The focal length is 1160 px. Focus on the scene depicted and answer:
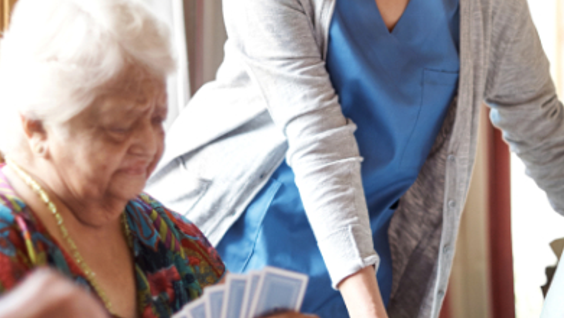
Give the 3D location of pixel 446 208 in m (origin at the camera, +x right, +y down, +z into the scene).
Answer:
(0.35, 0.11, 2.46)

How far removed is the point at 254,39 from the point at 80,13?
62 cm

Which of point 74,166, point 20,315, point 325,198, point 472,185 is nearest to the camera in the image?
point 20,315

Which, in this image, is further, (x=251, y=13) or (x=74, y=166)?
(x=251, y=13)

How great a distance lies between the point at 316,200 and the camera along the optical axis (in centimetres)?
214

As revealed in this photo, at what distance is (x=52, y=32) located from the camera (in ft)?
5.42

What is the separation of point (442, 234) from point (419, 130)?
230mm

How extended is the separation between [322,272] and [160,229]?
556 mm

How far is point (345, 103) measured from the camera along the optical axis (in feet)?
7.79

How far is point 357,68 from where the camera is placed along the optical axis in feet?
7.63

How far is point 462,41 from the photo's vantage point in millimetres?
2378

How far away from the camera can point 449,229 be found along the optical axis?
2.46 m

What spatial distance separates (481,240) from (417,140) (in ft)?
5.09

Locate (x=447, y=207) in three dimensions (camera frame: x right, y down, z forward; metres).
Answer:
(0.35, 0.10, 2.46)

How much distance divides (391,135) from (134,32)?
0.84m

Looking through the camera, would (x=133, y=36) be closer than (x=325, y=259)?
Yes

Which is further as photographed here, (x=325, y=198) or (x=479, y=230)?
(x=479, y=230)

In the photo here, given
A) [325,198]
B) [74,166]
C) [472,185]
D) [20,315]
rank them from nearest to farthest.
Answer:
[20,315]
[74,166]
[325,198]
[472,185]

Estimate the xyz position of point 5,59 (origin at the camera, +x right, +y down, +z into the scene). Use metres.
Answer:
(-0.41, -0.15, 1.70)

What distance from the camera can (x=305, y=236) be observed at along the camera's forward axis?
238 cm

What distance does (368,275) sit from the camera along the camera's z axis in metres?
2.11

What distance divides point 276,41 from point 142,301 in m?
0.67

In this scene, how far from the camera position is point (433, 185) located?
2.47 m
